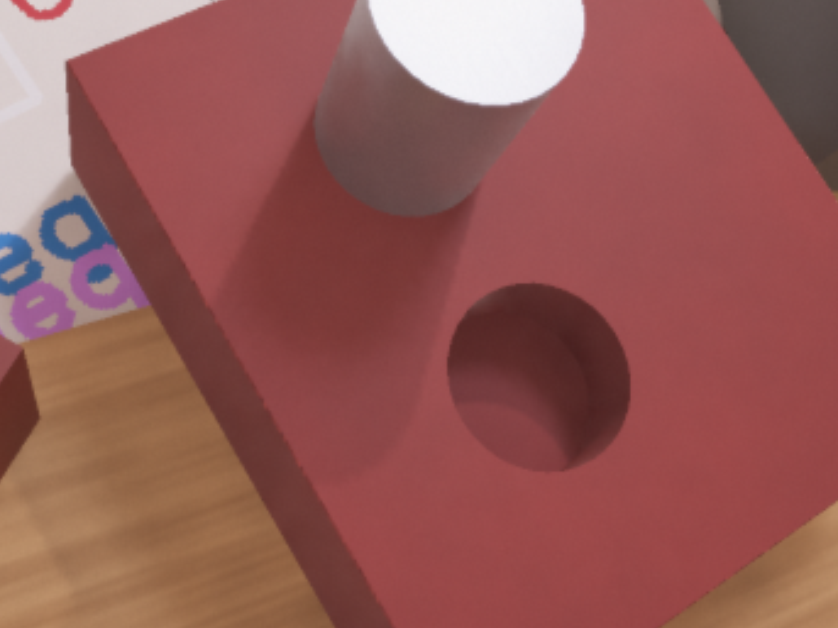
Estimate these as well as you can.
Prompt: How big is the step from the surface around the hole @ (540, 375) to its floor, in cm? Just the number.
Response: 2.5

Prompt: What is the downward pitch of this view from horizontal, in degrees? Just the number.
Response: 66

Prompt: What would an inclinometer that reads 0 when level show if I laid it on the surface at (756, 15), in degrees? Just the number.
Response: 90

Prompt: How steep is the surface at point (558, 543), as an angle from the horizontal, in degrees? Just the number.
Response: 0

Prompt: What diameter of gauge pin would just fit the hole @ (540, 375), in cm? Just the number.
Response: 4.8

